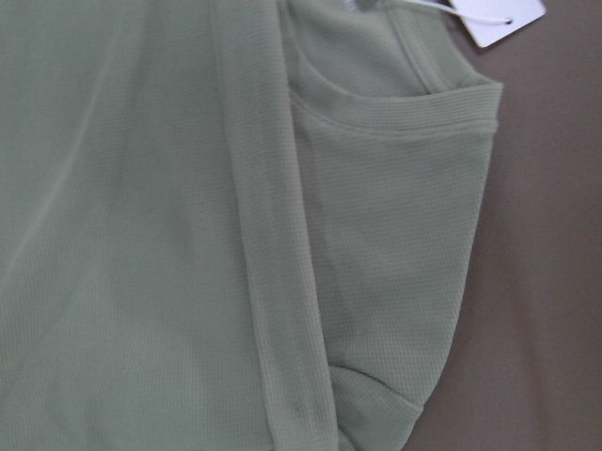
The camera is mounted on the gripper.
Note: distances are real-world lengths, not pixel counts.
| the point at (211, 233) → the point at (296, 43) length | 0.119 m |
| farther from camera (the point at (145, 190) vs the point at (383, 384)) | the point at (145, 190) |
| far object the point at (527, 428) vs the point at (190, 67) | the point at (190, 67) |
| depth reading for the point at (296, 43) | 0.248 m |
| camera depth of the point at (291, 45) | 0.248 m |
